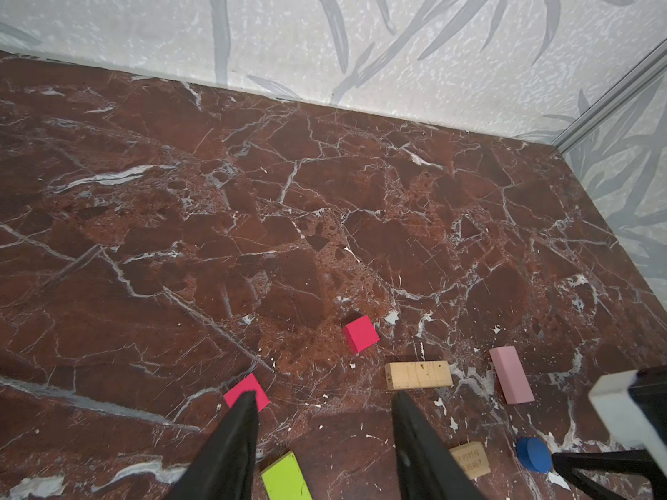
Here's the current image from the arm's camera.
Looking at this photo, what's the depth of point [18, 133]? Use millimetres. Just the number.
318
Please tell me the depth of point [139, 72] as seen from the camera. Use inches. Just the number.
16.4
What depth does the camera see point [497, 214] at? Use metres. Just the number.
0.510
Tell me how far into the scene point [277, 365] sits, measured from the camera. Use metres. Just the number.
0.288
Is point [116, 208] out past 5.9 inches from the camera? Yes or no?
yes
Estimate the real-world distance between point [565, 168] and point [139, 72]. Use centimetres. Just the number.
87.2
